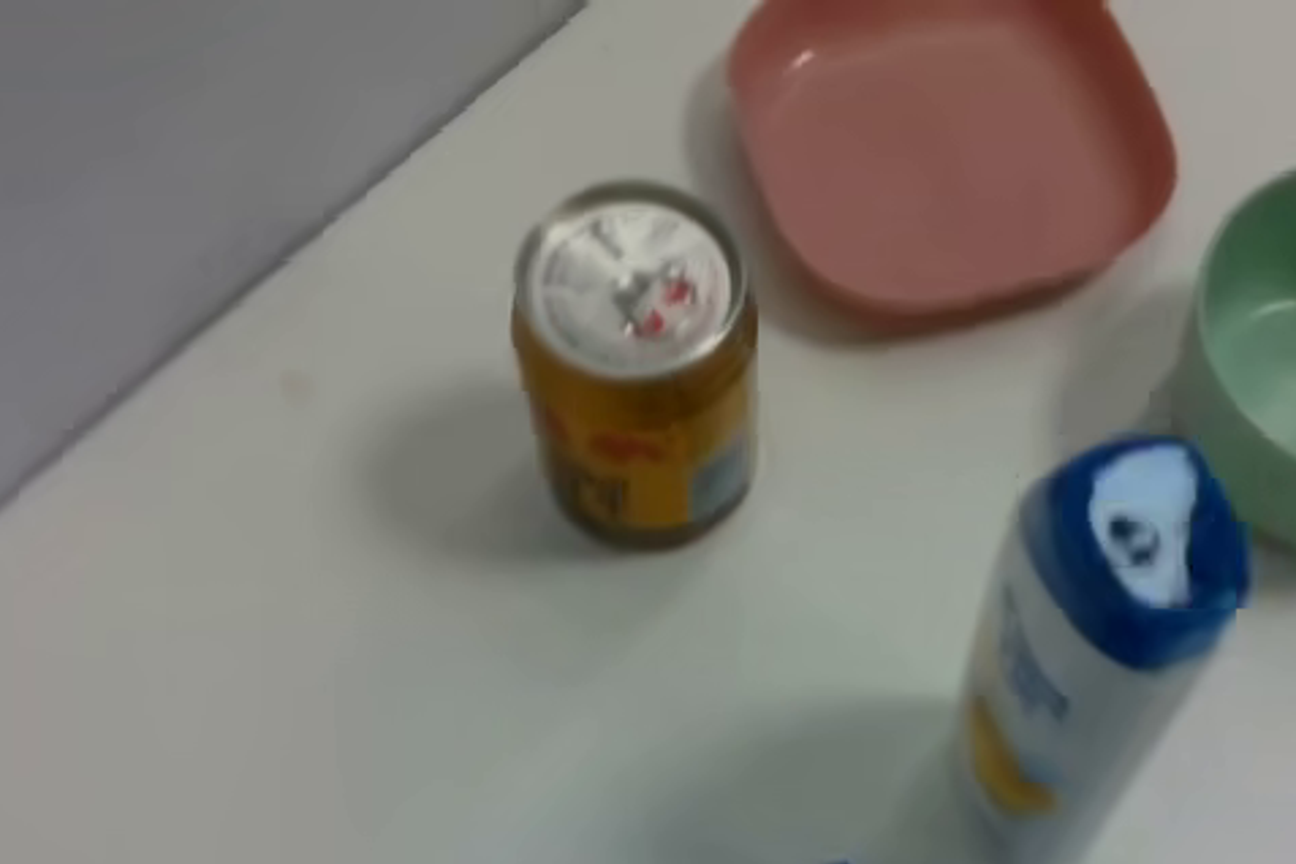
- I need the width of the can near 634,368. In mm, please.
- Best guess: 61 millimetres.
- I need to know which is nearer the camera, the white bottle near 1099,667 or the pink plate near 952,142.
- The white bottle sits closer.
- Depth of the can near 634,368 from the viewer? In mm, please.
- 406 millimetres.
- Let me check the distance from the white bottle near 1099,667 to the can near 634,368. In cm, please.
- My estimate is 14.7 centimetres.
